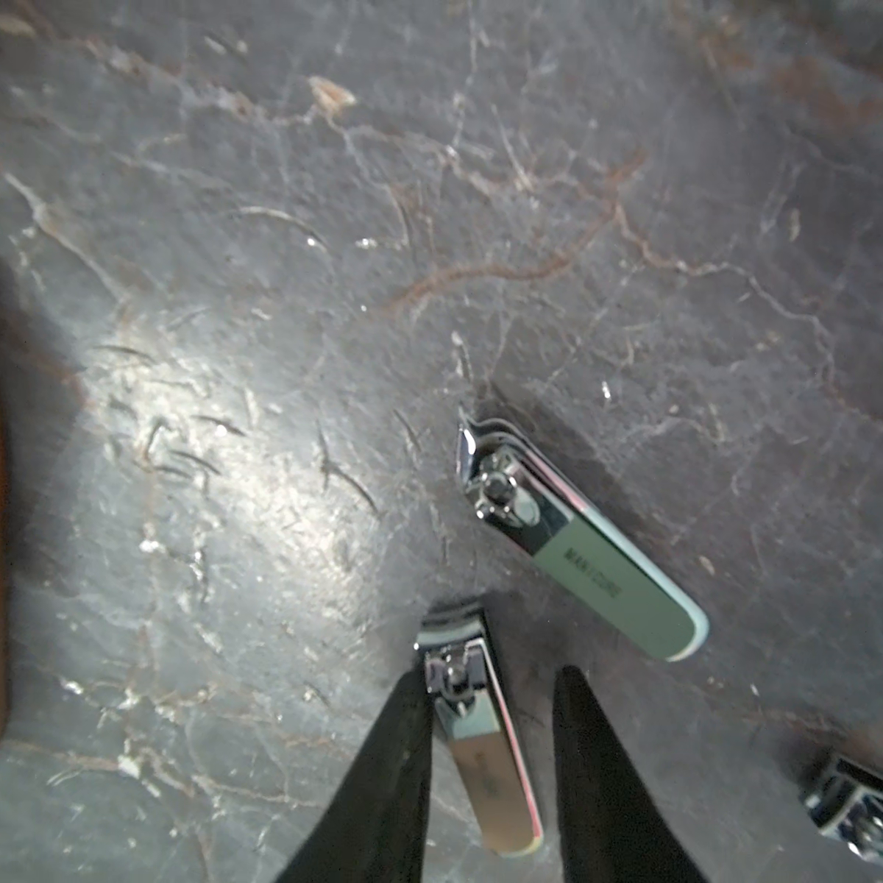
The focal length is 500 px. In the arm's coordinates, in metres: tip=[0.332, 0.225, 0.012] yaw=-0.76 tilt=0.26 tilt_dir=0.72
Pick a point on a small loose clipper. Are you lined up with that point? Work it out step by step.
Small loose clipper: pixel (488, 758)
Spot straight below the gripper: (498, 713)
Error right in the image: about -0.002 m
Error up in the image: about -0.007 m
Image right, in the arm's axes = (cos(yaw), sin(yaw)) = (cos(-0.76), sin(-0.76)) = (0.725, -0.689)
Image up, in the arm's axes = (-sin(yaw), cos(yaw)) = (0.689, 0.725)
Move = error right * image right + error up * image up = -0.002 * (0.725, -0.689) + (-0.007) * (0.689, 0.725) = (-0.006, -0.004) m
Goal = tip + move = (0.332, 0.225) + (-0.006, -0.004) = (0.326, 0.221) m
Length of the move = sqrt((-0.006)^2 + (-0.004)^2) = 0.007 m
Lined up (within 0.02 m)? 0.007 < 0.02, so yes
